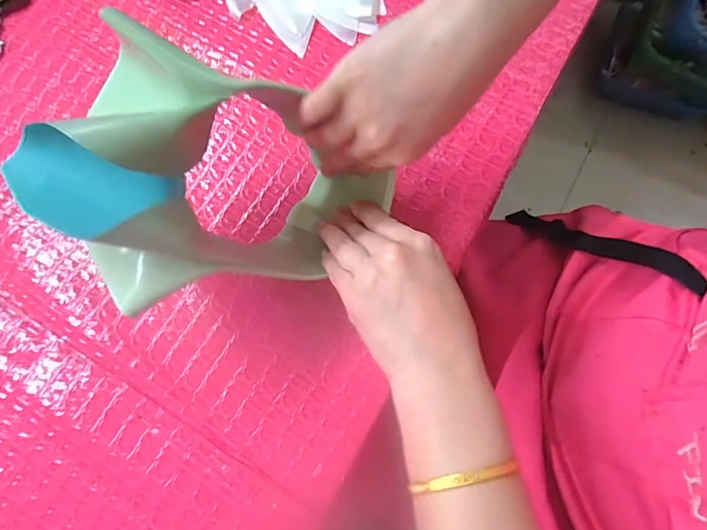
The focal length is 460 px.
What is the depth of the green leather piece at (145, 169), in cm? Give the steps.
Edges: (100, 12), (330, 219)
Actual size ≈ 17.7 cm
Apparent size = √((330 - 100)² + (219 - 12)²) = 309 px
Distance = focal length · actual size / apparent size = 460 · 17.7 / 309 = 26.3 cm
